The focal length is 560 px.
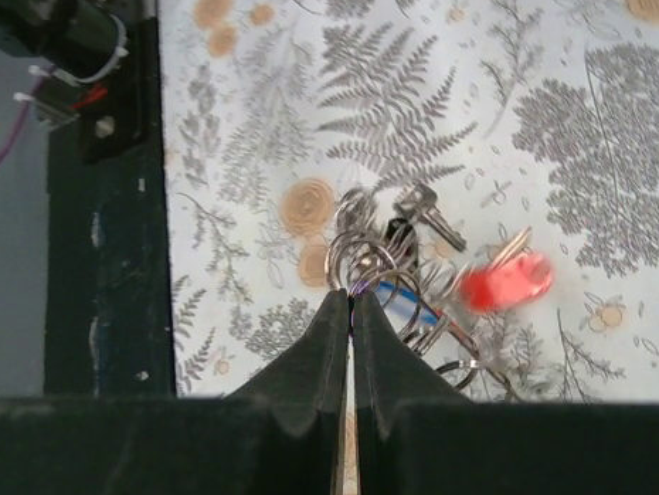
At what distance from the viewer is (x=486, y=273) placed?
0.989 feet

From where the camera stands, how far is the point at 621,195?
0.281m

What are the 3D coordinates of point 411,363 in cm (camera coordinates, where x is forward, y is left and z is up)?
(9.4, -1.4, -1.9)

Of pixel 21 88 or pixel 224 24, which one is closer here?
pixel 224 24

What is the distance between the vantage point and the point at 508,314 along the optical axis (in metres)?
0.292

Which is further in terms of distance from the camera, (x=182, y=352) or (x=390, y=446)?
(x=182, y=352)

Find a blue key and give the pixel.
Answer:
(403,298)

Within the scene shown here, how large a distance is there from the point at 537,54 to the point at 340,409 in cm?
30.5

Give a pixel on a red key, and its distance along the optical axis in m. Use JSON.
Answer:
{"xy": [506, 285], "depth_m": 0.294}

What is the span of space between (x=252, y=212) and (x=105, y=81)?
0.691ft

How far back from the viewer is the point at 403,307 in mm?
310

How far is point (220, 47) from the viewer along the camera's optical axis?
446 millimetres

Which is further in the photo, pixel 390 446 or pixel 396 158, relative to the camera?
pixel 396 158

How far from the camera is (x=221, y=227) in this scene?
15.57 inches

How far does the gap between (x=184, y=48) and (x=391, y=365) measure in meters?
0.435

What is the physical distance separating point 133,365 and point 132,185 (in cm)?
14.4

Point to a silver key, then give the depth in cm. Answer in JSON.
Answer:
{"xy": [428, 214], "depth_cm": 32.6}

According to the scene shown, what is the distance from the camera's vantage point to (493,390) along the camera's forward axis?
0.286 metres

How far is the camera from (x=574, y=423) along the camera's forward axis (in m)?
0.033

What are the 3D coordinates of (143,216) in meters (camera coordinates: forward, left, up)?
(0.436, 0.143, 0.024)
